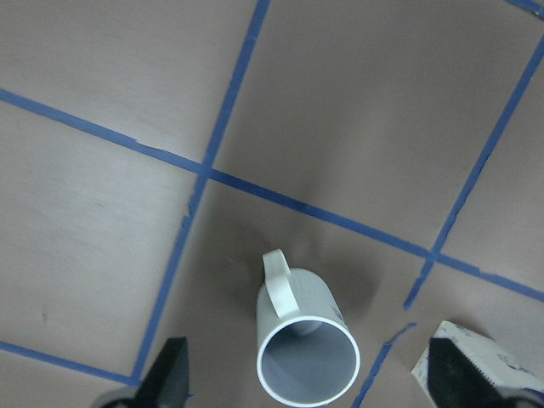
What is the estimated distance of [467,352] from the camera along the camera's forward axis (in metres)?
0.407

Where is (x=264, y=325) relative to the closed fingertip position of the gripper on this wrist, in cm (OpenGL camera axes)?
(-2.1, -4.4, -16.8)

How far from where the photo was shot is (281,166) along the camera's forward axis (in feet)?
1.282

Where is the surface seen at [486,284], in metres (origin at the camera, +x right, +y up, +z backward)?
(0.233, -0.089, -0.433)

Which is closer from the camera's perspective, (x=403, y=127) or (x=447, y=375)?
(x=447, y=375)

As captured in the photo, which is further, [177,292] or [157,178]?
[177,292]

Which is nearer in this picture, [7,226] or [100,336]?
[7,226]

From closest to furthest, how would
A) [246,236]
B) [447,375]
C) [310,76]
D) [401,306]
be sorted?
[447,375] < [310,76] < [246,236] < [401,306]

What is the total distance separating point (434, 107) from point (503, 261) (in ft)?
0.615

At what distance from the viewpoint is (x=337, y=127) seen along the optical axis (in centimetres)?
38.4

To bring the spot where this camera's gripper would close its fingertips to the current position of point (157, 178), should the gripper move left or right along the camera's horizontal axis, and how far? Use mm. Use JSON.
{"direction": "left", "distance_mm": 128}

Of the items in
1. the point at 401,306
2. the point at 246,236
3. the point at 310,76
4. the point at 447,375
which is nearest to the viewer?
the point at 447,375

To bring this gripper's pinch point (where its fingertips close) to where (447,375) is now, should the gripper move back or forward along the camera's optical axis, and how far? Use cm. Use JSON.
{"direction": "back", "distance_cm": 3.2}

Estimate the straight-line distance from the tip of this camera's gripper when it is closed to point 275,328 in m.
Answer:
0.151

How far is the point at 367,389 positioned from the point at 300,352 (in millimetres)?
133

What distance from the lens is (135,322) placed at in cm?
42.5

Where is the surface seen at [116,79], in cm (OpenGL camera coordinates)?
(-14.7, 11.5, -36.4)

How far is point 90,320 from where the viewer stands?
42.2 centimetres

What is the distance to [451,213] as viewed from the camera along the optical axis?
0.411 meters

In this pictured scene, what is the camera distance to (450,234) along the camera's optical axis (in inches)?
16.41

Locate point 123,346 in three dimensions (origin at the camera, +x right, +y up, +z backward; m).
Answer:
(-0.167, -0.157, -0.432)

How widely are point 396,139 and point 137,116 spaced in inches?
9.93

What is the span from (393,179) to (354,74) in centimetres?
11.2

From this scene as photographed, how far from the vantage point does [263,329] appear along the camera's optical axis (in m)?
0.324

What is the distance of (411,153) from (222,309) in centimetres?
25.7

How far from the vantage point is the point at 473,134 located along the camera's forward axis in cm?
39.1

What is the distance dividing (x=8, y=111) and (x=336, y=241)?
341 mm
